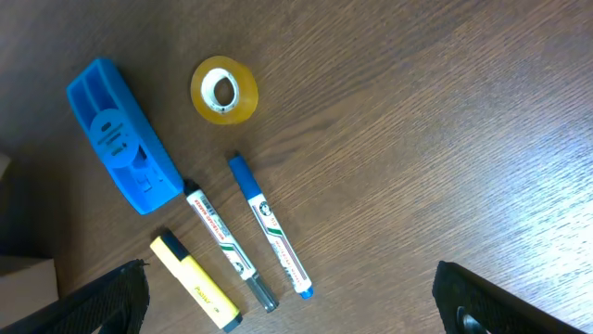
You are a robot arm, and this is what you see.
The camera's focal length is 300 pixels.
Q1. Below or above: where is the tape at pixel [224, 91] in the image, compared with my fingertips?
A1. Above.

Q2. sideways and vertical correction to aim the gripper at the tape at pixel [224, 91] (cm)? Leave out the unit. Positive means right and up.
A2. -6.3, +2.1

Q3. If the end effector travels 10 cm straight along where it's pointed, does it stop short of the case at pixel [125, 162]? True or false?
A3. True.

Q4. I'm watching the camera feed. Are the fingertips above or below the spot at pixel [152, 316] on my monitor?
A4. Above.

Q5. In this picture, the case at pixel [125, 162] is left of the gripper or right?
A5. left

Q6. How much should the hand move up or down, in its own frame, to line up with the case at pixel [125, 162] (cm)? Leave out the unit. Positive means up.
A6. -4.0

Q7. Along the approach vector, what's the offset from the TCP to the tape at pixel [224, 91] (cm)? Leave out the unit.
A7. 19.8

